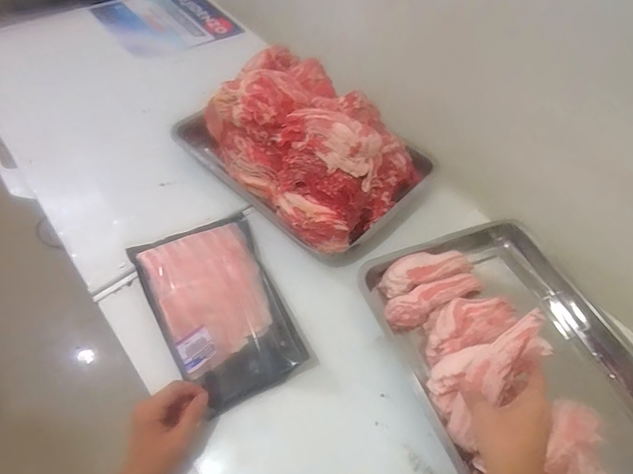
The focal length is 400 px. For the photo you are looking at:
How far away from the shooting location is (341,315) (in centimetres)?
64.6

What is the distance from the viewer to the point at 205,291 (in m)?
0.60

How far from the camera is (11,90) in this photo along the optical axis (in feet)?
3.50

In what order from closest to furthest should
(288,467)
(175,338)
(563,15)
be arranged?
(288,467) < (175,338) < (563,15)

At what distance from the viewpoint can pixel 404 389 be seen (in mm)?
567

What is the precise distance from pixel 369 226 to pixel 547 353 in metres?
0.32

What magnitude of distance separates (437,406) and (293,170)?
0.41m

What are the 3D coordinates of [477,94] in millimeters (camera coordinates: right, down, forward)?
(422, -373, 1045)

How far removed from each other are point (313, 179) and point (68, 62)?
854mm

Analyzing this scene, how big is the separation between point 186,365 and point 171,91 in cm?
86.1

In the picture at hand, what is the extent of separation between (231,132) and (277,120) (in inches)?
4.32

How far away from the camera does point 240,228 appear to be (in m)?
0.70

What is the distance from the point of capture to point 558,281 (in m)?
0.71

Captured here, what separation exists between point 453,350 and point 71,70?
1165mm

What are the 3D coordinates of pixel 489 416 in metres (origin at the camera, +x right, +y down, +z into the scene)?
(0.189, 0.196, 0.435)

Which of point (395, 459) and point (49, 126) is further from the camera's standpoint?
point (49, 126)

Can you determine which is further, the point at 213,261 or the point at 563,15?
the point at 563,15

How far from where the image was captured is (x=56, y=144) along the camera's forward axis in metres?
1.17

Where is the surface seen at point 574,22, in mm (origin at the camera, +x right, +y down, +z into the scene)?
(573, -476, 888)

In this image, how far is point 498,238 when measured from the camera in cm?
72.1

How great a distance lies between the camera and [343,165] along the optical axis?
1.986 feet

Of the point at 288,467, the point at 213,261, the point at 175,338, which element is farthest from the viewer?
the point at 213,261

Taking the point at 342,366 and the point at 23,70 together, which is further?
the point at 23,70
